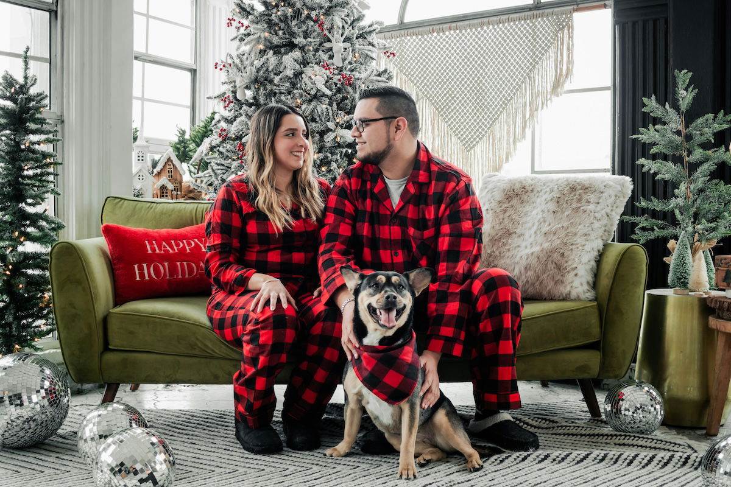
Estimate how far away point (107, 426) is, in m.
1.714
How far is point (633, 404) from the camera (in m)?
2.078
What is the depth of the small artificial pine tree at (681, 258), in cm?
241.0
